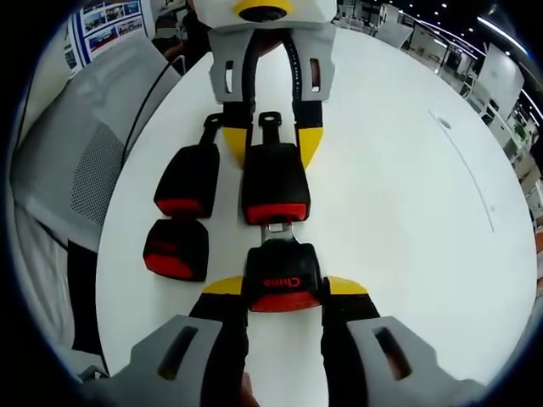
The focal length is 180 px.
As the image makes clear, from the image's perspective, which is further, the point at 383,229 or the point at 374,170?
the point at 374,170

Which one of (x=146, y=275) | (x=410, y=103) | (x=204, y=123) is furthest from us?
(x=410, y=103)

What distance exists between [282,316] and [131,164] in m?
0.269

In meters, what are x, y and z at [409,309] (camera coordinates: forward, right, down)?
(0.107, 0.121, 0.096)

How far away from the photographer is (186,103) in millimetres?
259

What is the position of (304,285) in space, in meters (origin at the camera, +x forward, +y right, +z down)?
(0.104, 0.018, 0.051)

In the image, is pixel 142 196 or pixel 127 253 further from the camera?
pixel 142 196

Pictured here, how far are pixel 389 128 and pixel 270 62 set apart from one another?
0.321 meters

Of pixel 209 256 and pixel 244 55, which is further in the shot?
pixel 209 256

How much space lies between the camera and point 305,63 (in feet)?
0.336

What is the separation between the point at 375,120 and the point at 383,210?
160mm

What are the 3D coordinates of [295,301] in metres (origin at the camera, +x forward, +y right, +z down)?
(0.101, 0.012, 0.062)

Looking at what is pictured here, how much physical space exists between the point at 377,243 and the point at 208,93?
0.349 meters

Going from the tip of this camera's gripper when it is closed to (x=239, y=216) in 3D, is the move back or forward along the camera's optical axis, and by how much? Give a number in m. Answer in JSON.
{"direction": "forward", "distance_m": 0.030}

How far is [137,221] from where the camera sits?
0.153m

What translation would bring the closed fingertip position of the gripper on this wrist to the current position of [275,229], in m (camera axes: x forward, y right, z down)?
(0.010, -0.004, -0.042)

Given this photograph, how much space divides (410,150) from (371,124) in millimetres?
71

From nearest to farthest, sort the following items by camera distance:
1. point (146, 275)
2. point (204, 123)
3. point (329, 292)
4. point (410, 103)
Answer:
1. point (329, 292)
2. point (146, 275)
3. point (204, 123)
4. point (410, 103)

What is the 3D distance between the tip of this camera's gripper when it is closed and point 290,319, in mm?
28

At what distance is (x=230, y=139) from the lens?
5.68 inches

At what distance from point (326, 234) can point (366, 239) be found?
3.8 cm

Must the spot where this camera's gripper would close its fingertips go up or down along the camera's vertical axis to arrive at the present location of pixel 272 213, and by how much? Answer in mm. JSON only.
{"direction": "up", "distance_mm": 55}

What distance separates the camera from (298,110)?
0.130 m

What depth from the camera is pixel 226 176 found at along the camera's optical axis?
0.177 meters

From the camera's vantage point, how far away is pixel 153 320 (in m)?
0.107

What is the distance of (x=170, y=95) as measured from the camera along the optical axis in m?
0.286

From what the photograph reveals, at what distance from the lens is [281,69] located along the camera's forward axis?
1.023ft
